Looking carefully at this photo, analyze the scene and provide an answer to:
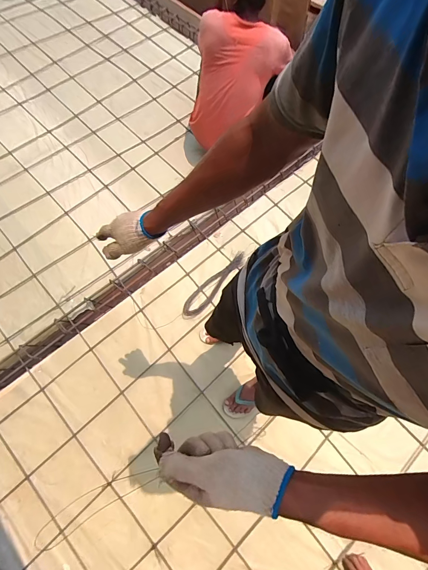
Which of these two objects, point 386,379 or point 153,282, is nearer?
point 386,379

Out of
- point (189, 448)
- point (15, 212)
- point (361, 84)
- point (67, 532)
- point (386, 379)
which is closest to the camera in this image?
point (361, 84)

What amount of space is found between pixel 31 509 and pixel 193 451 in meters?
1.140

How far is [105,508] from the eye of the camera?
45.01 inches

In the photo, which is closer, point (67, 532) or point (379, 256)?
point (379, 256)

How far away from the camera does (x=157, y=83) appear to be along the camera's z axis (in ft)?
6.451

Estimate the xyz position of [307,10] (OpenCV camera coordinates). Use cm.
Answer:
(62.3, -183.5, 206.3)

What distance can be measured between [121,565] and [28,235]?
1.415m

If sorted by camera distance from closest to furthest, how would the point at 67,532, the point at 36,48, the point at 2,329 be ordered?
the point at 67,532, the point at 2,329, the point at 36,48

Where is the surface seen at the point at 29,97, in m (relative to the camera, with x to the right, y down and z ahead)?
(-1.005, -1.021, 1.677)

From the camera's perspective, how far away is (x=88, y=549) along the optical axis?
109.3 centimetres

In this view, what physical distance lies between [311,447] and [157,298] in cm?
91.5

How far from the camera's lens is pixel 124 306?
1438mm

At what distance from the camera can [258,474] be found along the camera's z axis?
0.342 metres

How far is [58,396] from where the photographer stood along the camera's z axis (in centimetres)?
126.6

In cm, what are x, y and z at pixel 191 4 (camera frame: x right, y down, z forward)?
(-16.0, -200.2, 219.9)

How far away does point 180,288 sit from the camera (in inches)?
59.32

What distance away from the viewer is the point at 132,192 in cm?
171.6

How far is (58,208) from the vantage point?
154.8cm

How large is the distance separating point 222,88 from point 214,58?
125 millimetres

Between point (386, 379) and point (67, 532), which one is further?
point (67, 532)

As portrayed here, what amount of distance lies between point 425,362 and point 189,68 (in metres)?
2.490

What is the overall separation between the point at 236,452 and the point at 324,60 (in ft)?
1.339
